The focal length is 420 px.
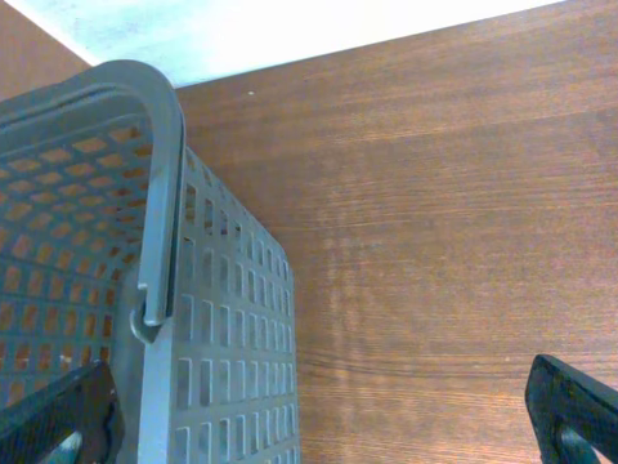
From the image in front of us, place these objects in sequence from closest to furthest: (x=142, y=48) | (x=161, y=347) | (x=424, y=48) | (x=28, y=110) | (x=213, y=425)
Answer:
(x=161, y=347) → (x=213, y=425) → (x=28, y=110) → (x=424, y=48) → (x=142, y=48)

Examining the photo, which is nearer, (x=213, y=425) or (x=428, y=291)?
(x=213, y=425)

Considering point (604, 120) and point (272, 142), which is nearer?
point (604, 120)

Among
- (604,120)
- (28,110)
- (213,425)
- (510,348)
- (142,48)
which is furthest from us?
(142,48)

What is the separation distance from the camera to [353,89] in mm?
548

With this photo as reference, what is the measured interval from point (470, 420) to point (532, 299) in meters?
0.13

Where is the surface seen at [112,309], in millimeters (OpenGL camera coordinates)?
(-252, -100, -545)

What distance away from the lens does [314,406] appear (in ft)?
1.45

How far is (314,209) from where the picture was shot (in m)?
0.52

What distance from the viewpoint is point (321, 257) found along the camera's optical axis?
49.1 cm

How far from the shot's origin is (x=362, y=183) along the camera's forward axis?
0.50 meters

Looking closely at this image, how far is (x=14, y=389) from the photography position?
1.322 ft

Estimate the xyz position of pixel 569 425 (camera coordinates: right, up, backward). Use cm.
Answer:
(5.0, -3.7, -7.7)

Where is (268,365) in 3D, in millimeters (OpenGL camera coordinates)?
(-35, -116, -365)

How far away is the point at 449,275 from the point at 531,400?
350 millimetres

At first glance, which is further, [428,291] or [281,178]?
[281,178]

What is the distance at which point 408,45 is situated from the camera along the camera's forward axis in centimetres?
53.5

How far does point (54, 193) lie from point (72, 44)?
32.4 cm

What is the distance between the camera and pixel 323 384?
1.460 ft

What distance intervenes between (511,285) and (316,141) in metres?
0.29

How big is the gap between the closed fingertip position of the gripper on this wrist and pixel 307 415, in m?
0.38

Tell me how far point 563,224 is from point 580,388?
1.259ft

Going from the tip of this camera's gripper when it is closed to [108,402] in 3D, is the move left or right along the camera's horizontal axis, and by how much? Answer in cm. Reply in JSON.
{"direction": "left", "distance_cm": 4.8}

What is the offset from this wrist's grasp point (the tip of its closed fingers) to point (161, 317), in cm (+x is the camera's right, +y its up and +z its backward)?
(-7.3, -0.7, -10.7)

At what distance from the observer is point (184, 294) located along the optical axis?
240mm

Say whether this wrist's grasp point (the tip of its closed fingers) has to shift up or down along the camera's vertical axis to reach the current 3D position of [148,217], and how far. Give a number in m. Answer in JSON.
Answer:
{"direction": "up", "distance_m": 0.042}

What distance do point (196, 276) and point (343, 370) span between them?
9.52 inches
